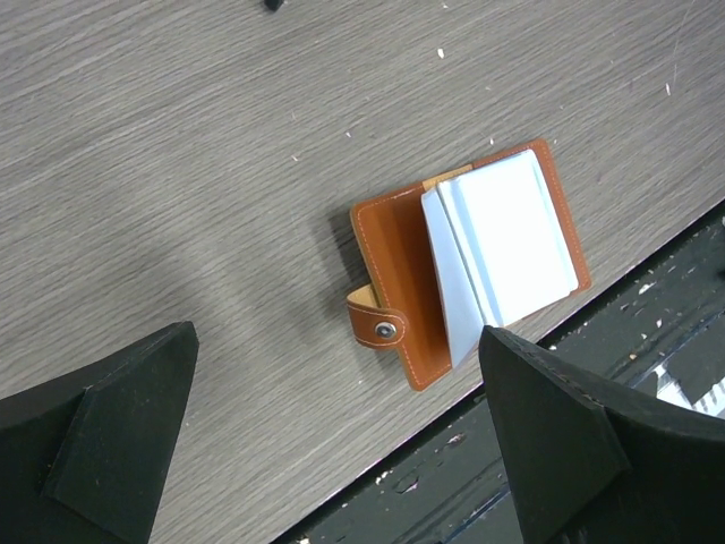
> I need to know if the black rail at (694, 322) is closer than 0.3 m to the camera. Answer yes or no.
No.
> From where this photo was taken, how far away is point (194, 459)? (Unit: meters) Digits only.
0.249
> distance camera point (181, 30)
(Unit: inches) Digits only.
9.7
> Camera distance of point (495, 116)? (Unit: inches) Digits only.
12.2
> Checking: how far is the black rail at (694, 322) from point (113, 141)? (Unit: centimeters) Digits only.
40.7
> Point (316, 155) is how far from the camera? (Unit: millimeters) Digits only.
271
